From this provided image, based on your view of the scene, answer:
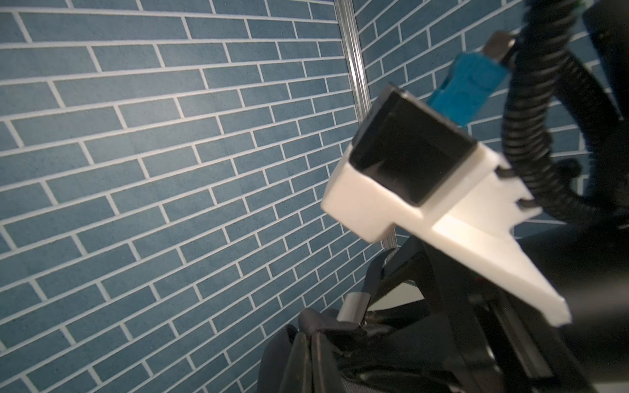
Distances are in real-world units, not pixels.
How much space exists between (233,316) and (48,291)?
0.31 metres

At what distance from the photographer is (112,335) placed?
0.39 meters

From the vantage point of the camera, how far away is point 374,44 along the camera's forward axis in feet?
1.92

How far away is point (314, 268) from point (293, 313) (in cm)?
12.6

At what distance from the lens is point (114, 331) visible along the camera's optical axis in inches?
15.46

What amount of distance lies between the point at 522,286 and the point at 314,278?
22.90 inches

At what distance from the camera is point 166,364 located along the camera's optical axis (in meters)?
0.44

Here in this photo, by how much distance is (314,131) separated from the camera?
1.943ft

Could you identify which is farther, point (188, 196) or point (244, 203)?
point (244, 203)

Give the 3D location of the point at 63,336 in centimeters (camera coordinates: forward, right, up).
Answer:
(35.8, -40.0, -19.2)

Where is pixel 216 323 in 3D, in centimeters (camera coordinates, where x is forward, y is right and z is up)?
(48.4, -20.0, -23.0)

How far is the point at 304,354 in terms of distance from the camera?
0.254 ft

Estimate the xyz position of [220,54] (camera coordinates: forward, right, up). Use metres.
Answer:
(0.453, -0.178, 0.302)

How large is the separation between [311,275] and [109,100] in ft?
1.79

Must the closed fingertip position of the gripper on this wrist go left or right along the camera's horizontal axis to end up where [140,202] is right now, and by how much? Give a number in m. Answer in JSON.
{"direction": "left", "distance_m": 0.303}

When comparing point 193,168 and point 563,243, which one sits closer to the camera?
point 563,243

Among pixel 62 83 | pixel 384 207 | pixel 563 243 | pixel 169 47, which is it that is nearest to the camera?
pixel 384 207

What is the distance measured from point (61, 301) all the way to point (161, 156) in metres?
0.27

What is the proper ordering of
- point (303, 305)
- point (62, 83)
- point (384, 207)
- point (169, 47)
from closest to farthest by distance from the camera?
point (384, 207) < point (62, 83) < point (169, 47) < point (303, 305)

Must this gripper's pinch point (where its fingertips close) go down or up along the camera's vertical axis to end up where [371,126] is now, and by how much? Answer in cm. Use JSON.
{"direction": "up", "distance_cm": 7.1}

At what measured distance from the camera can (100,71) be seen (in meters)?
0.36

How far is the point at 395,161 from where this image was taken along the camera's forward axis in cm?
6.1

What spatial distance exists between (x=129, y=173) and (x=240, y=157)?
0.652ft

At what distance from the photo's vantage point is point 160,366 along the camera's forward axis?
0.43m

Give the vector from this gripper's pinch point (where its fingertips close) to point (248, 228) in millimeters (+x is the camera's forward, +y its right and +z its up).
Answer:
(416, -137, 12)

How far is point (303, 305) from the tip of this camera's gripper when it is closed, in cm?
55.3
